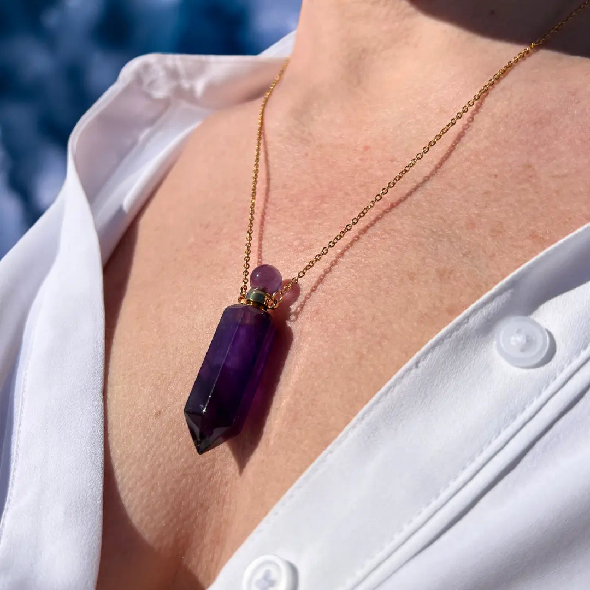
By my estimate, the spot at <558, 348> is 153 millimeters from the camera.
The depth of the purple crystal pendant seen at <234, 365> is 172 millimeters.
The distance from the white button seen at <523, 341> to the spot at <536, 57> is 98 millimeters.
